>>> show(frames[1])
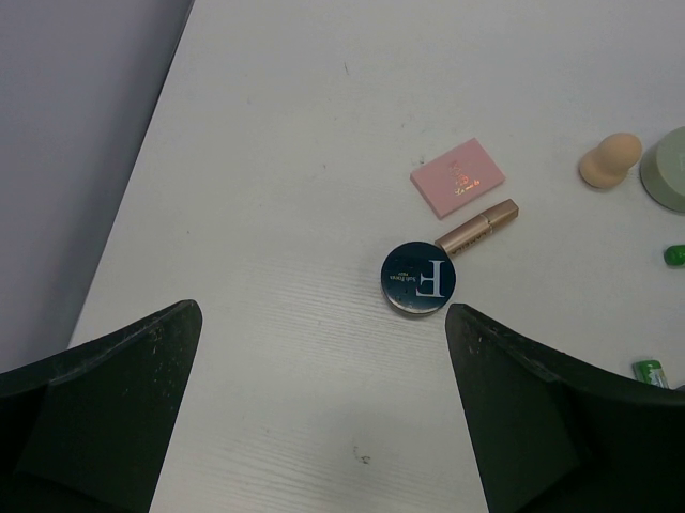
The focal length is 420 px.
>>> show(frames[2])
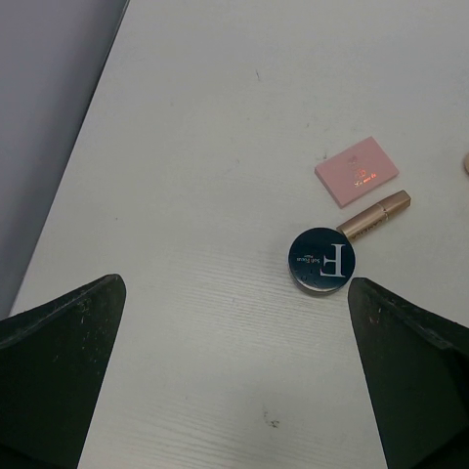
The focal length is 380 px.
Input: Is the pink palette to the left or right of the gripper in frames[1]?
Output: right
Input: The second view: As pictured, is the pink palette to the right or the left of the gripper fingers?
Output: right
